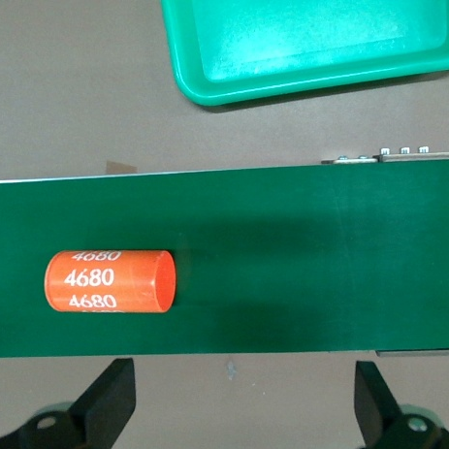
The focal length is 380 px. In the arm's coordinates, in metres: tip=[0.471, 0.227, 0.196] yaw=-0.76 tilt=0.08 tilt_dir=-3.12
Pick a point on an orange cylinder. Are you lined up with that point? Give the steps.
Orange cylinder: at (111, 282)
Spot straight below the gripper: (266, 281)
Offset right in the picture ≈ -0.109 m
Offset up in the picture ≈ 0.008 m
Picture right, in the arm's axes = (cos(yaw), sin(yaw)) = (cos(-0.76), sin(-0.76)) = (0.725, -0.689)
Picture up, in the arm's axes = (-sin(yaw), cos(yaw)) = (0.689, 0.725)
Move = offset right * picture right + offset up * picture up = -0.109 * (0.725, -0.689) + 0.008 * (0.689, 0.725) = (-0.074, 0.081) m
New position = tip + move = (0.471, 0.227) + (-0.074, 0.081) = (0.397, 0.308) m
Distance to move = sqrt((-0.074)^2 + 0.081^2) = 0.110 m
Lined up (within 0.02 m)? 0.110 >= 0.02, so no
